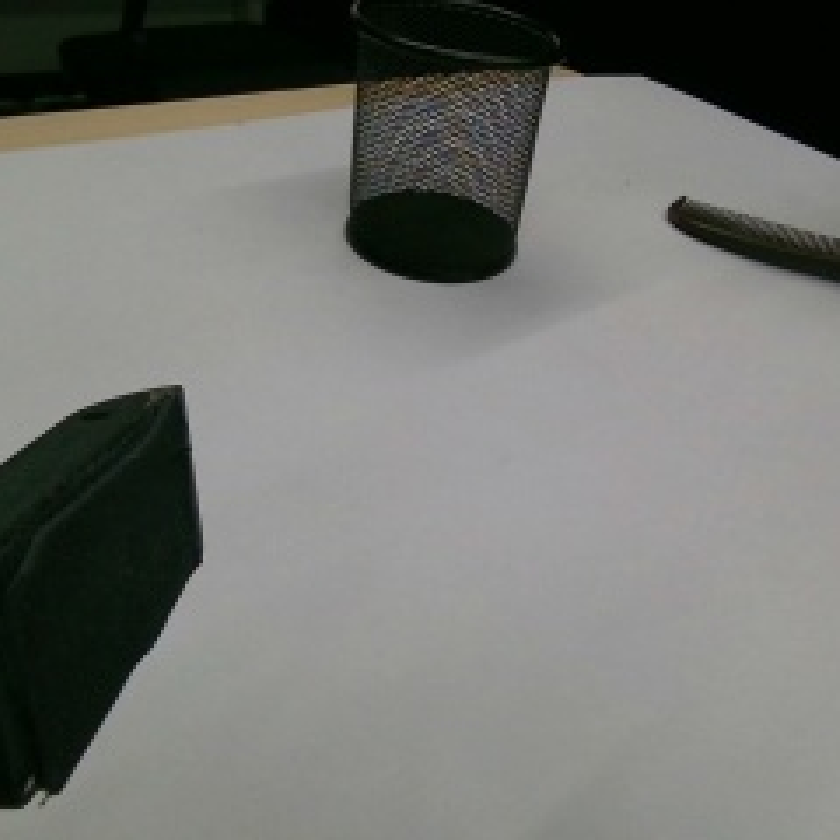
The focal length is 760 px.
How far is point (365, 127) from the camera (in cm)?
31.3
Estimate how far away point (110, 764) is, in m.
0.163
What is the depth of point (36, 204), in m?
0.338
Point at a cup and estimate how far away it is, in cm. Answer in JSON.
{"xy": [456, 57], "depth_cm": 27.8}
